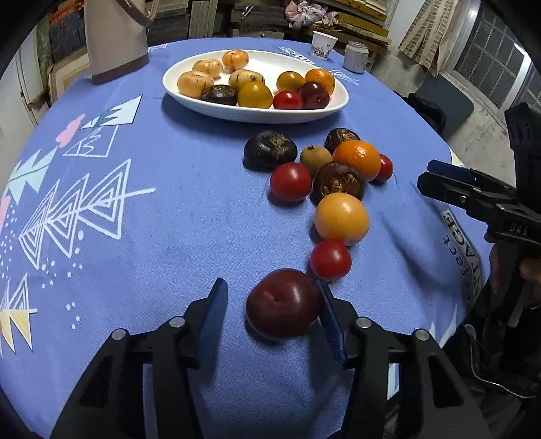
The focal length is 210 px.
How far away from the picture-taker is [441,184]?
11.1 cm

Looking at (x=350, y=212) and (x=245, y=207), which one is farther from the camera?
(x=245, y=207)

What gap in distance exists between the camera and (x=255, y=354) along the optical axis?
0.347ft

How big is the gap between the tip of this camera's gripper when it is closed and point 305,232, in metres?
0.047

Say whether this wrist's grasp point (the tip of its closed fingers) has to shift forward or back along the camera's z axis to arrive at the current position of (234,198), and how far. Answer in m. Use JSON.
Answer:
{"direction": "forward", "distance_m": 0.027}

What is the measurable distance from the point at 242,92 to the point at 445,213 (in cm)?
28.5

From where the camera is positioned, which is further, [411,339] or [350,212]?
[350,212]

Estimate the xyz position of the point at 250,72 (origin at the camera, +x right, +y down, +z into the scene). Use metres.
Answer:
(-0.024, -0.182, 0.189)

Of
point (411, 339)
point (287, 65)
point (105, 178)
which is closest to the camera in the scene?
point (411, 339)

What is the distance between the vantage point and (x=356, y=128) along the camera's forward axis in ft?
0.804

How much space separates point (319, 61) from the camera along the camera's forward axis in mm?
410

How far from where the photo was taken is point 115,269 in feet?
0.375

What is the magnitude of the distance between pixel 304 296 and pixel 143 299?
100mm

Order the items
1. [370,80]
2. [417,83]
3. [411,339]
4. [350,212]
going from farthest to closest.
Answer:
1. [417,83]
2. [370,80]
3. [350,212]
4. [411,339]

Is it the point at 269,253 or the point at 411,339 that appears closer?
the point at 411,339

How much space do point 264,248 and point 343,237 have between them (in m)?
0.053

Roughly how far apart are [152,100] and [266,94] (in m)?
0.172

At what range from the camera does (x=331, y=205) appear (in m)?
0.131

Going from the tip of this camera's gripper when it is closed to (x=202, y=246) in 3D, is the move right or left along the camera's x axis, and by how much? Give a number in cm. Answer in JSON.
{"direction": "left", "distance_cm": 4.6}

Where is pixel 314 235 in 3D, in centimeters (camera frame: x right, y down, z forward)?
(3.2, 0.4, 15.3)

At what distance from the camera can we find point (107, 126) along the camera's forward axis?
18.4cm

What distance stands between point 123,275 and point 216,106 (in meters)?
0.159

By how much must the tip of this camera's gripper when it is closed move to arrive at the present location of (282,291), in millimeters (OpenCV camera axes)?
(6, -6, -34)

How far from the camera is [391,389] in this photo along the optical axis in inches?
3.84

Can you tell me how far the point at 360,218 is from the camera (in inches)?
5.05

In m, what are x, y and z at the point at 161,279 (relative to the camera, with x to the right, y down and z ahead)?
(-0.071, 0.032, 0.119)

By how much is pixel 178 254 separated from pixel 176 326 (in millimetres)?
67
